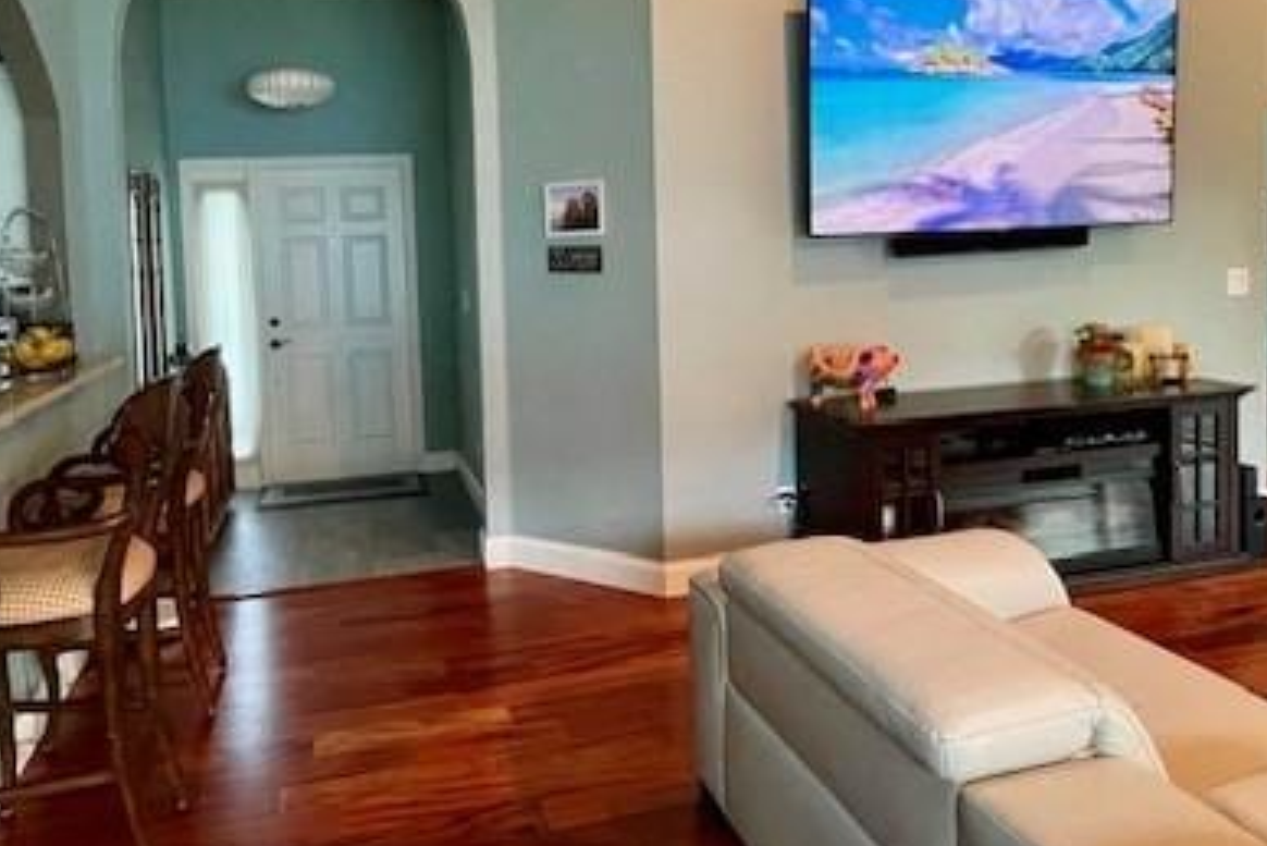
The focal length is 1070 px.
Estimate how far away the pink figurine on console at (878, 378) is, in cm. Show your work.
Opposite edges: (882, 343), (875, 410)
Actual span ≈ 26.0 cm
Span in the image = √((882 − 875)² + (410 − 343)²) = 67 px
Depth = focal length × actual span / span in the image = 1070 × 26.0 / 67 = 415.2 cm
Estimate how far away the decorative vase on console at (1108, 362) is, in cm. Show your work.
Opposite edges: (1103, 323), (1103, 392)
Actual span ≈ 28.2 cm
Span in the image = 392 − 323 = 69 px
Depth = focal length × actual span / span in the image = 1070 × 28.2 / 69 = 437.3 cm
